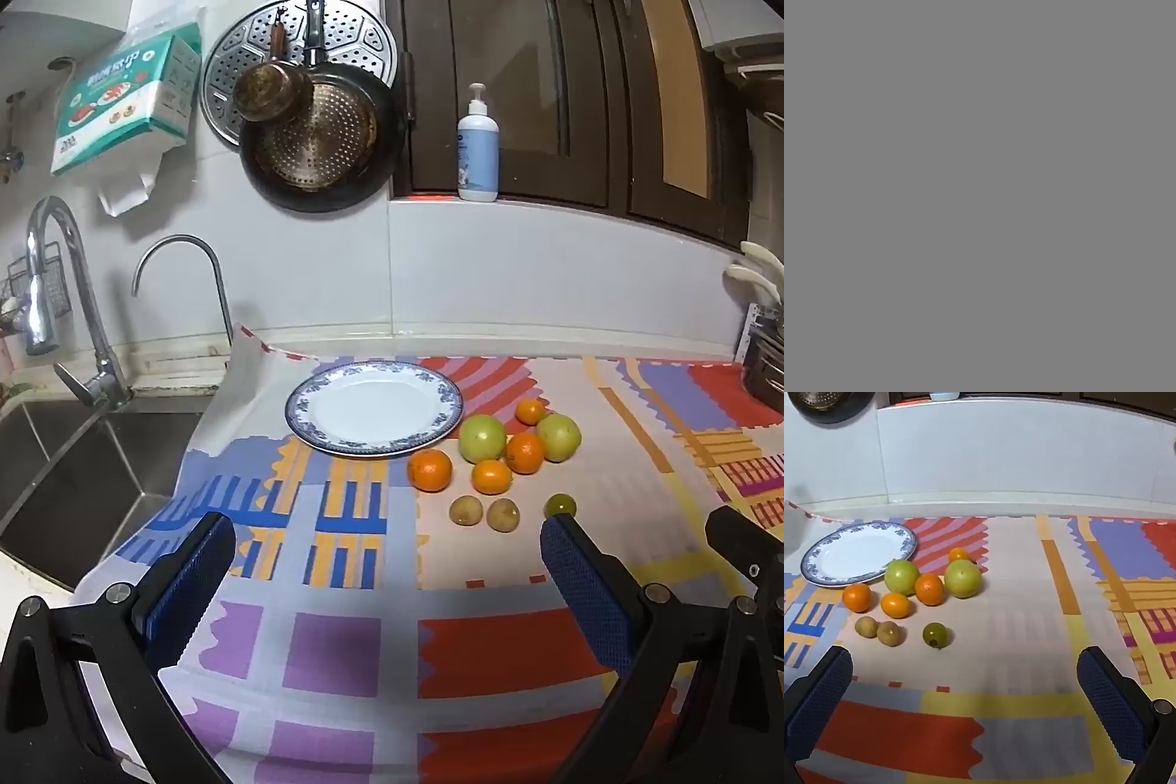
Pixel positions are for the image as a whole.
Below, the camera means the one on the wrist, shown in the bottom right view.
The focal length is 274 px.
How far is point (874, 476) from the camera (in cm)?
53.6
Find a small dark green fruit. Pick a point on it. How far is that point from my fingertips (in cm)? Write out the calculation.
Where the fingertips would meet: at (967, 641), depth ≈ 12.9 cm
Small dark green fruit: at (934, 635), depth ≈ 28.7 cm
Forward = object depth − fingertip depth = 28.7 − 12.9 = 15.8 cm
Right of the fingertips ≈ -3.4 cm
Down from the fingertips ≈ 3.8 cm
Total distance = √(forward² + right² + down²) = √(15.8² + (-3.4)² + 3.8²) = 16.6 cm
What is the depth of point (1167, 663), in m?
0.24
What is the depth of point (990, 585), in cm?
38.6
